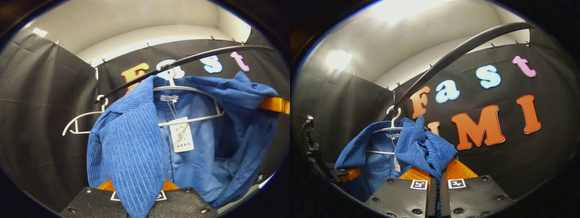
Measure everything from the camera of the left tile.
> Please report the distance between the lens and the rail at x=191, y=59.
23.4 cm
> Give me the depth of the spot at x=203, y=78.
21.7 cm
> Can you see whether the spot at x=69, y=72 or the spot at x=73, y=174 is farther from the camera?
The spot at x=69, y=72
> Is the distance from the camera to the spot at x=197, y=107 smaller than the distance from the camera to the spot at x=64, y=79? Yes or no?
Yes
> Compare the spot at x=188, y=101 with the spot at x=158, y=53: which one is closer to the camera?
The spot at x=188, y=101
